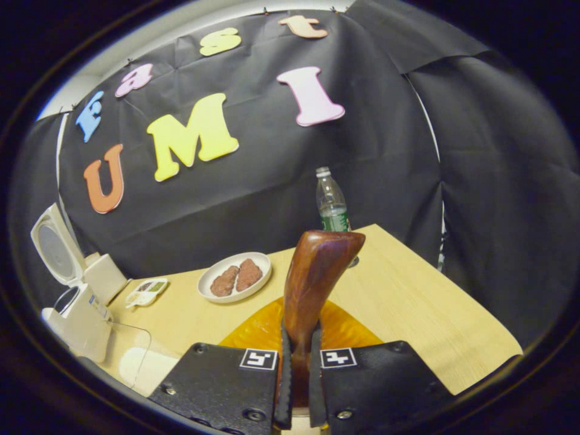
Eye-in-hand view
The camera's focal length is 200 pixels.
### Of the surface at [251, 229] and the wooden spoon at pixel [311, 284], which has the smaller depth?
wooden spoon at pixel [311, 284]

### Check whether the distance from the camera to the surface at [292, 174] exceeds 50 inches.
no

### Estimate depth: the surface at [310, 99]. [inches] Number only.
21.7

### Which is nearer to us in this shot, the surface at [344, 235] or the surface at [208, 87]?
surface at [344, 235]

